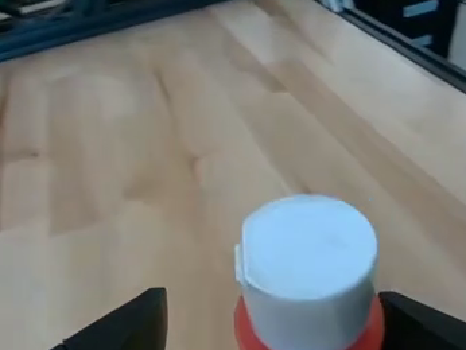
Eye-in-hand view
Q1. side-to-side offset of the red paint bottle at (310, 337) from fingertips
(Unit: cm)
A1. right 0.5

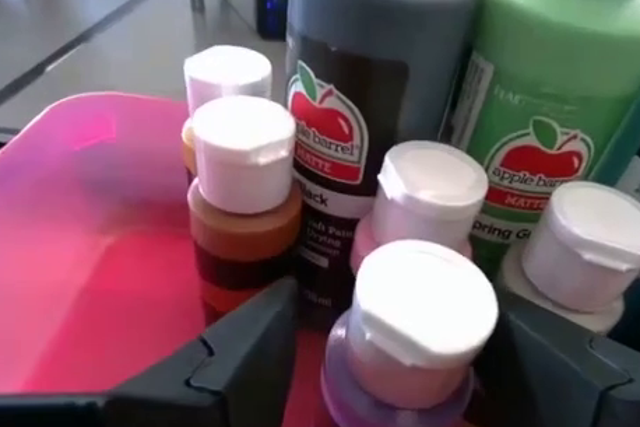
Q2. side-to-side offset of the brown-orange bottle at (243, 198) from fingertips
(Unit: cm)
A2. left 3.8

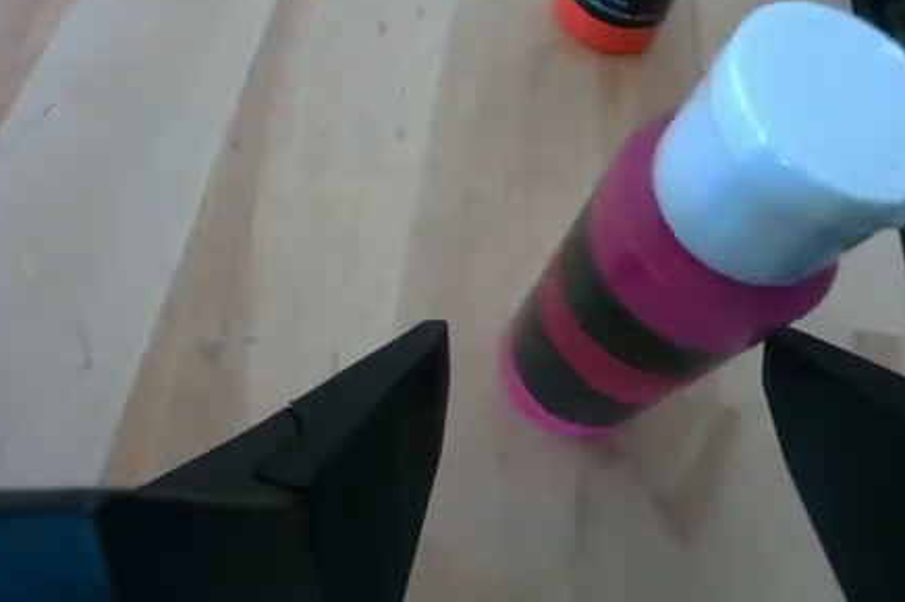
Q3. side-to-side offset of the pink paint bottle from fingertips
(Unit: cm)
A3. right 0.8

